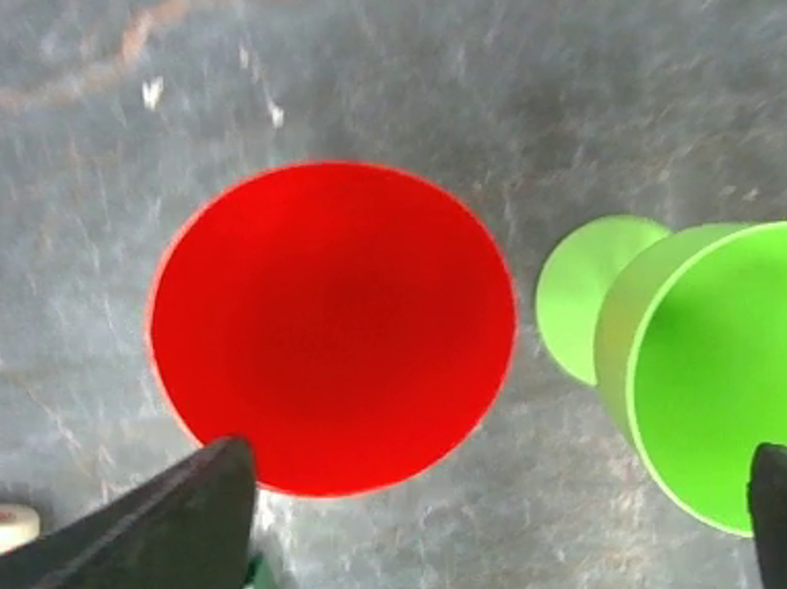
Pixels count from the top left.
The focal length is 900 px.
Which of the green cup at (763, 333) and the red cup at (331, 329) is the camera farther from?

green cup

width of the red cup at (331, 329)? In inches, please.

3

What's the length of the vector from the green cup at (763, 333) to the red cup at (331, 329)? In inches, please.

6

